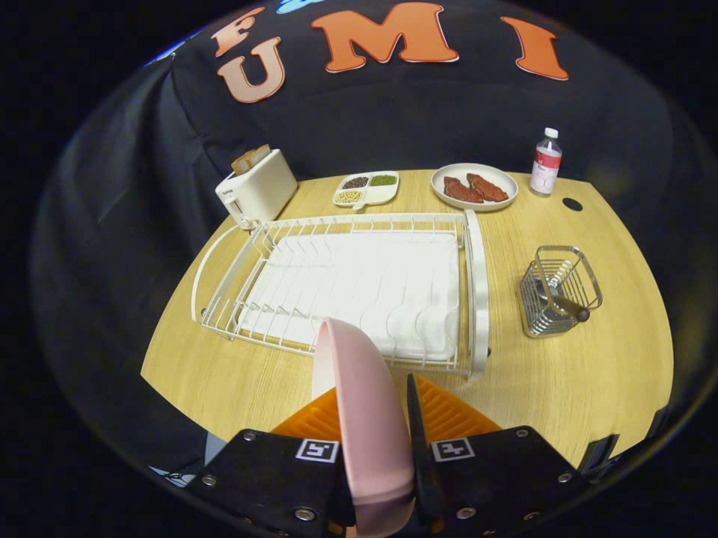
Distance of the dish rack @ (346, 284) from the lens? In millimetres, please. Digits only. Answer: 378
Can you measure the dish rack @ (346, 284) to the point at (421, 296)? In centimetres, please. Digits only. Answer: 11.7
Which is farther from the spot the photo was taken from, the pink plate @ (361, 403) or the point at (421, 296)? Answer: point at (421, 296)
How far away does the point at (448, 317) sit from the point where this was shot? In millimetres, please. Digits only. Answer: 297
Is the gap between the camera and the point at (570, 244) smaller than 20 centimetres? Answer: No
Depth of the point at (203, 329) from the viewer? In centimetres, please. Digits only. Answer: 40.1
